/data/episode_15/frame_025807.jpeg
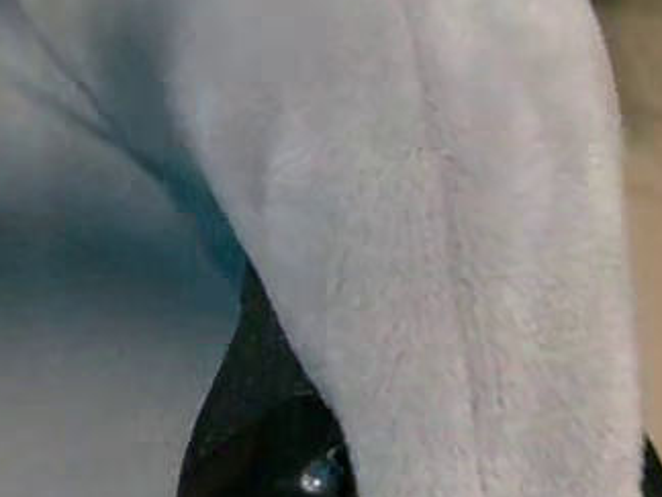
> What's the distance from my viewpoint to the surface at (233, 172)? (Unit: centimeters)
6.9 cm
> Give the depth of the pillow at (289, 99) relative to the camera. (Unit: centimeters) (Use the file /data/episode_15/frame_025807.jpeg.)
6.8 cm
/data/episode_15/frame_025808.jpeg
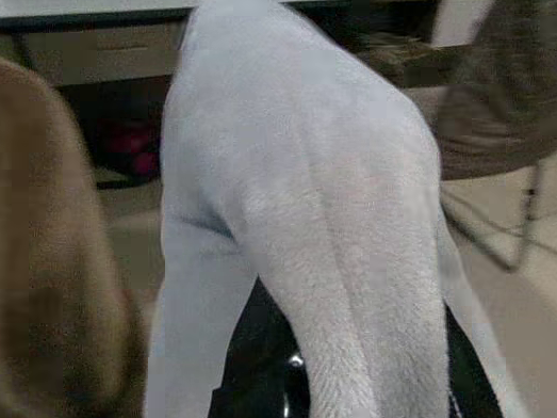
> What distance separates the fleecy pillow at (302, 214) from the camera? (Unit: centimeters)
6.6 cm
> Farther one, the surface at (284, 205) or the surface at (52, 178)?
the surface at (52, 178)
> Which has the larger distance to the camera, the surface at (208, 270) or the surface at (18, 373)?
the surface at (18, 373)
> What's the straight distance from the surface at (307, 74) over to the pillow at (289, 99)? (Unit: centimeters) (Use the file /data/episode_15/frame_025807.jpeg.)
0.3 cm
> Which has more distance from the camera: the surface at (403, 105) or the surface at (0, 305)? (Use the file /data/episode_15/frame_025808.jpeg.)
the surface at (0, 305)
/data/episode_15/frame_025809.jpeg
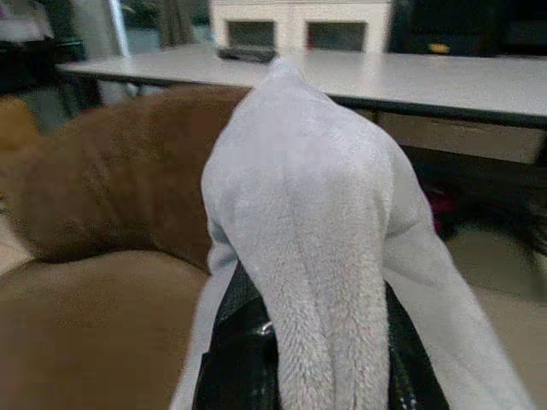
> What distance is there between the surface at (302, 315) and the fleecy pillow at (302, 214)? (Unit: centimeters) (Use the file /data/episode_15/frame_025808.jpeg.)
1.5 cm
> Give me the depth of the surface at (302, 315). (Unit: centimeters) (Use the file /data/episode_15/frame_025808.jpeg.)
6.1 cm
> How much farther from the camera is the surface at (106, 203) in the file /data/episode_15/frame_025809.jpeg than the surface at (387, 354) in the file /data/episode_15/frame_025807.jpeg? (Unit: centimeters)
67.9 cm
